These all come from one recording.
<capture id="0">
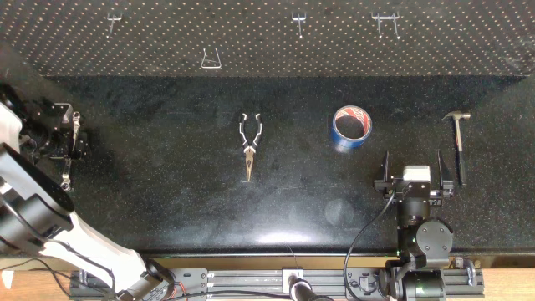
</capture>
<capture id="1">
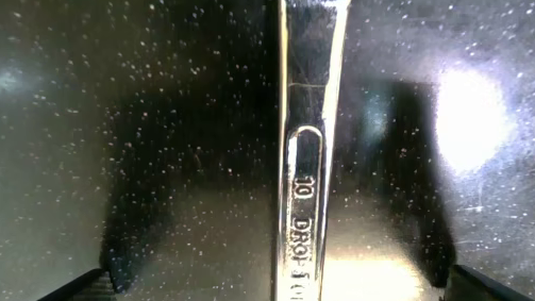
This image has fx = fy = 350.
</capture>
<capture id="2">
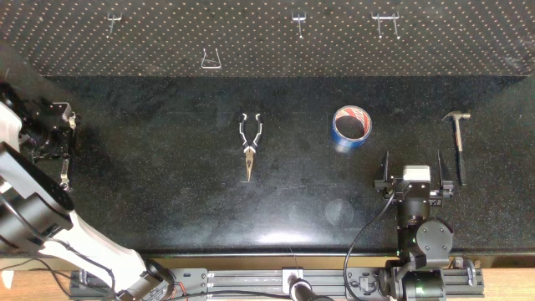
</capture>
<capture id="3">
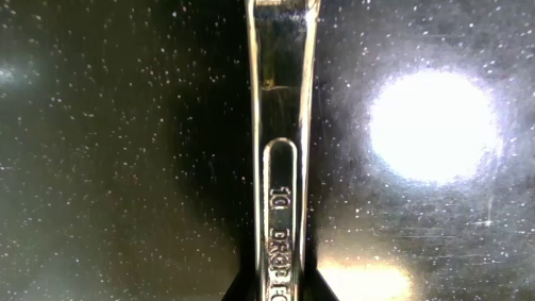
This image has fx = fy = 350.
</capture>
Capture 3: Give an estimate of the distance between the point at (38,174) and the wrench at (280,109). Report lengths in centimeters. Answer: 6 cm
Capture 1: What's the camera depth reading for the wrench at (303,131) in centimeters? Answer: 7 cm
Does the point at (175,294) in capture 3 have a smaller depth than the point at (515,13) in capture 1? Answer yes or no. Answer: No
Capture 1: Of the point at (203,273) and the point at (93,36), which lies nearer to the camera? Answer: The point at (93,36)
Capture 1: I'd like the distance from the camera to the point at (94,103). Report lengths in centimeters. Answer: 8 cm
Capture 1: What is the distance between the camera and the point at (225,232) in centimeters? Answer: 9 cm
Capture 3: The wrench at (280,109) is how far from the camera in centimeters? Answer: 7 cm
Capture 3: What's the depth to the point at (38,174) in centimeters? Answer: 8 cm
